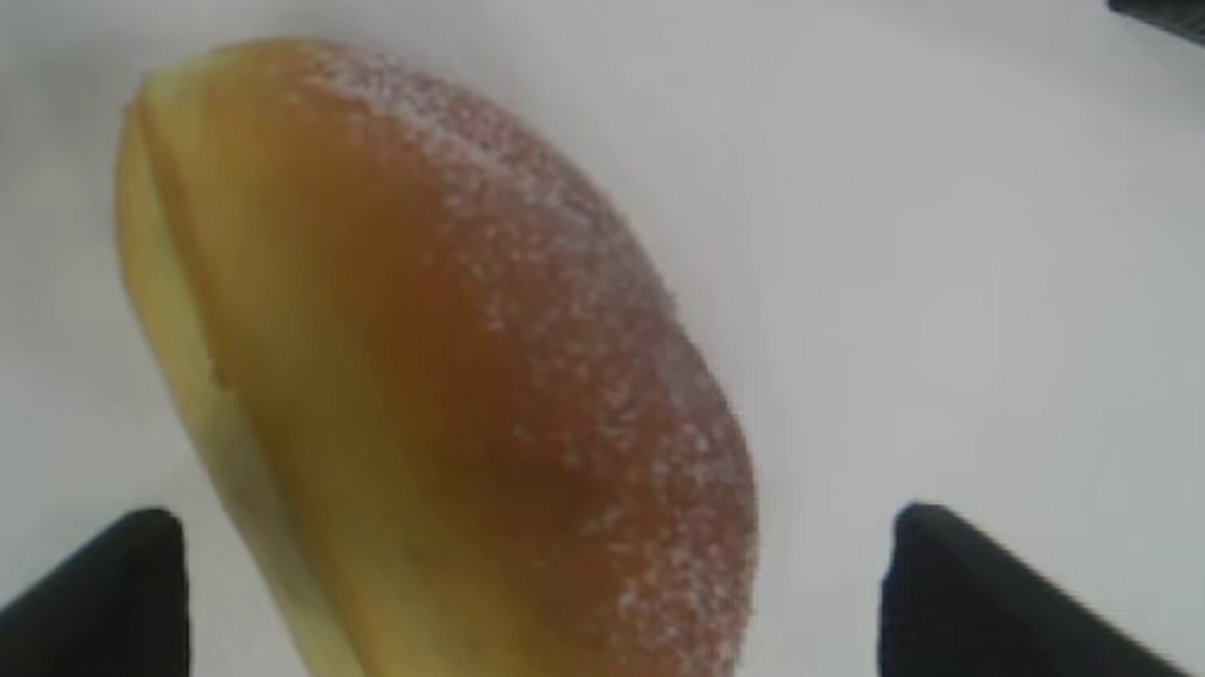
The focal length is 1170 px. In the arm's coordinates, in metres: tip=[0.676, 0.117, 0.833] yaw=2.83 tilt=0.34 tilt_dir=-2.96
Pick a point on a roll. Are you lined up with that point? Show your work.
Roll: pixel (443, 462)
Spot straight below the gripper: (526, 575)
Offset right in the image ≈ -0.008 m
Offset up in the image ≈ 0.013 m
Image right, in the arm's axes = (cos(yaw), sin(yaw)) = (cos(2.83), sin(2.83)) = (-0.952, 0.307)
Image up, in the arm's axes = (-sin(yaw), cos(yaw)) = (-0.307, -0.952)
Move = offset right × image right + offset up × image up = -0.008 × (-0.952, 0.307) + 0.013 × (-0.307, -0.952) = (0.004, -0.015) m
Goal = tip + move = (0.676, 0.117) + (0.004, -0.015) = (0.680, 0.102) m
Distance to move = √(0.004² + (-0.015)²) = 0.016 m
Lined up (within 0.02 m)? 0.016 < 0.02, so yes
